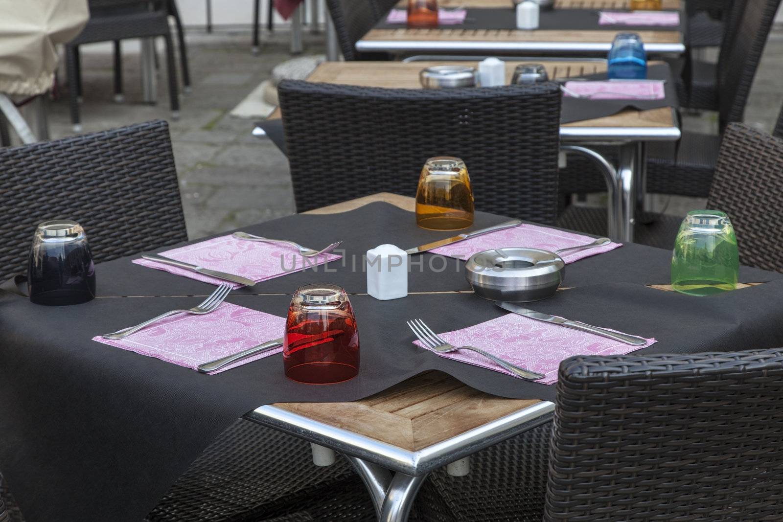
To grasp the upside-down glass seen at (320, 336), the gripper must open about 0.07 m.
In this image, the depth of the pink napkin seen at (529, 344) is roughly 1.62 m.
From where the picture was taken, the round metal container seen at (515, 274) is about 1.74 m away.
